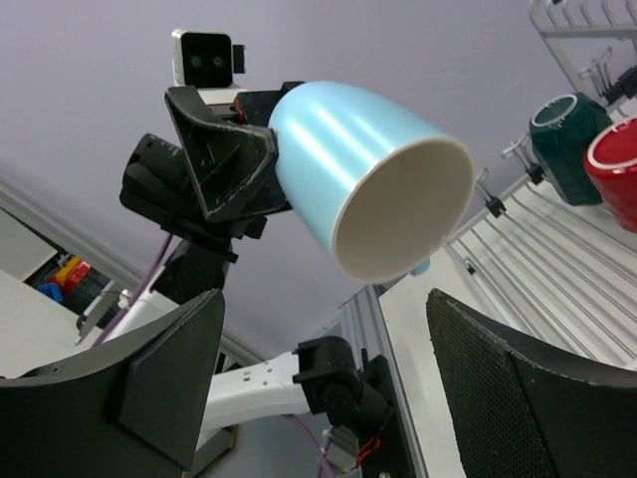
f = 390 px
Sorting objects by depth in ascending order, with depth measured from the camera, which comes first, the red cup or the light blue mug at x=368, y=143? the light blue mug
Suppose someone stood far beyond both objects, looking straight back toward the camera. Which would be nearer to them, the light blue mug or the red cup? the red cup
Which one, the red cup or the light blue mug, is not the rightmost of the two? the light blue mug
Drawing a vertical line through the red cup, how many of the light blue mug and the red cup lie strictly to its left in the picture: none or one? one
